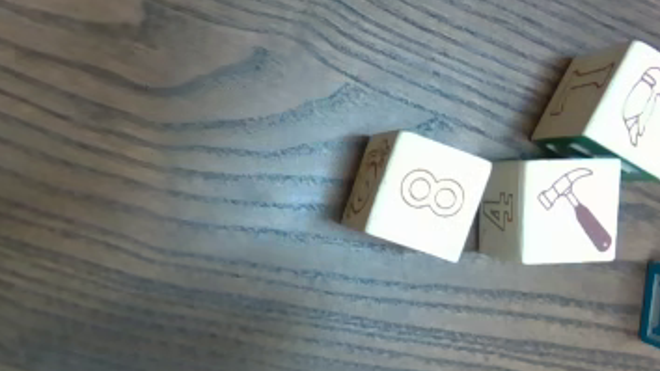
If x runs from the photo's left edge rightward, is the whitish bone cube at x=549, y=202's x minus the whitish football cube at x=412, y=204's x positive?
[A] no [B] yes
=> [B] yes
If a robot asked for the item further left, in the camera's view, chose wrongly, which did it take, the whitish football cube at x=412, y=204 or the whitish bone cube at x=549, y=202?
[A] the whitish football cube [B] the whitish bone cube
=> [B] the whitish bone cube
